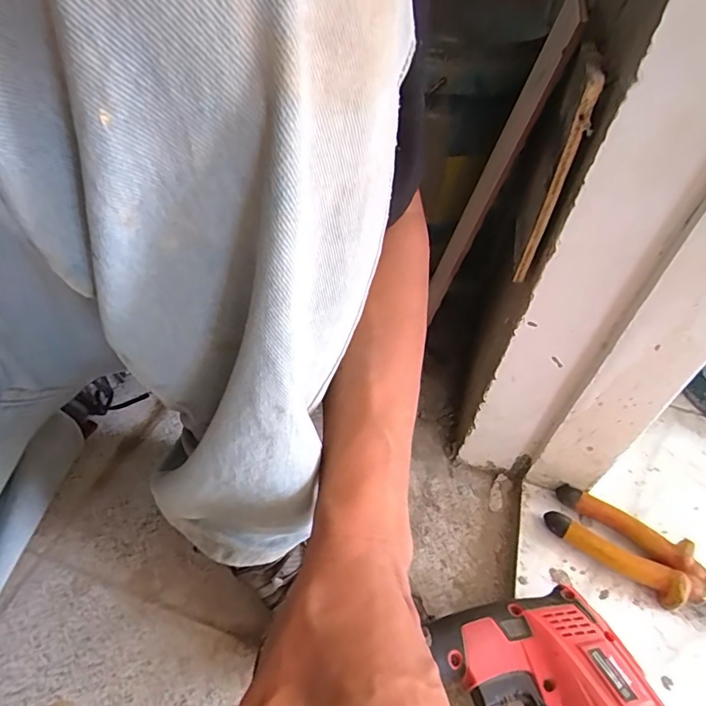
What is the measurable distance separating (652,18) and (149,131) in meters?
0.28

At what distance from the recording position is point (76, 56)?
0.327ft

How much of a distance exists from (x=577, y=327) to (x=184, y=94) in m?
0.34

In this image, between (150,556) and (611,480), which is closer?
(150,556)

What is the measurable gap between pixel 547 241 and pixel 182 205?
28.8 cm

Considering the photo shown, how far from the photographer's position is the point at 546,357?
402 millimetres

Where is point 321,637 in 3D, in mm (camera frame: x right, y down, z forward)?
(-12, 111, 188)

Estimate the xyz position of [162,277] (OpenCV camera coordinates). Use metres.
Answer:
(-0.062, -0.025, 0.158)

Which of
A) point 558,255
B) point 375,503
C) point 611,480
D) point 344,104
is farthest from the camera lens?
point 611,480

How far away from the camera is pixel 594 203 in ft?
0.98

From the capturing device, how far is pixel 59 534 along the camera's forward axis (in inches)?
17.28

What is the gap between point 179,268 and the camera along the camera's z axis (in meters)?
0.16

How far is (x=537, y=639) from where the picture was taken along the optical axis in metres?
0.35

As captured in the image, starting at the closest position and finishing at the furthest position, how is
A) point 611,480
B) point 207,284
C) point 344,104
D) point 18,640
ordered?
1. point 344,104
2. point 207,284
3. point 18,640
4. point 611,480

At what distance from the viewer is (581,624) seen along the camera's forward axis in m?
0.36

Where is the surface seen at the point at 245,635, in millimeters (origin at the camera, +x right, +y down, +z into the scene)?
(-88, 231, 395)

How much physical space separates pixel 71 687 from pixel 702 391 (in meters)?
0.69

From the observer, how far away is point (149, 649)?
383 millimetres

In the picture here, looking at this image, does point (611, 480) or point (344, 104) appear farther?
point (611, 480)

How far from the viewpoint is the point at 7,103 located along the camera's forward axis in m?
0.11

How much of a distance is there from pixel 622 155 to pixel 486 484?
345 mm

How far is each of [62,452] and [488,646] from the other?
40.7 centimetres

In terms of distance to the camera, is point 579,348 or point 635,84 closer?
point 635,84
